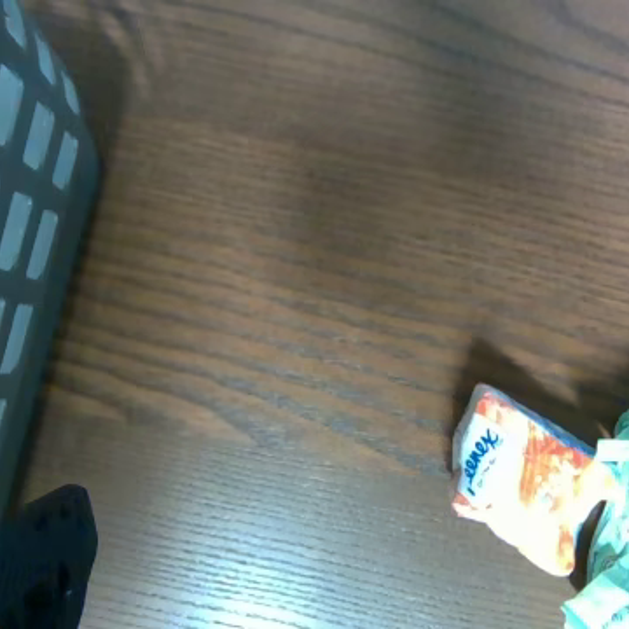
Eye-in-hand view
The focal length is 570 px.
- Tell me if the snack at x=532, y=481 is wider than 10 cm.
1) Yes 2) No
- 2) No
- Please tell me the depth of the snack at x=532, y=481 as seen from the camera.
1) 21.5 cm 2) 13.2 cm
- 1) 21.5 cm
